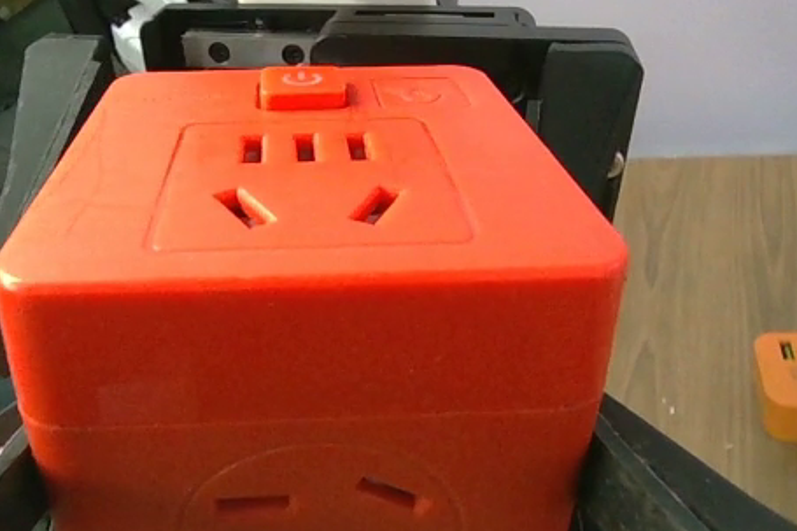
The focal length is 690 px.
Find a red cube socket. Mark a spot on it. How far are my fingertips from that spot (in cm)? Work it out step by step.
Where the fingertips would meet: pixel (317, 413), depth ≈ 9.6 cm
Red cube socket: pixel (309, 298), depth ≈ 6.6 cm
Forward = object depth − fingertip depth = 6.6 − 9.6 = -3.0 cm
Right of the fingertips ≈ -0.1 cm
Down from the fingertips ≈ -2.1 cm
Straight-line distance = √(forward² + right² + down²) = √((-3.0)² + (-0.1)² + (-2.1)²) = 3.7 cm
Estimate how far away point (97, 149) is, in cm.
8.8
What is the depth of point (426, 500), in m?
0.078
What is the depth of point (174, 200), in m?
0.077
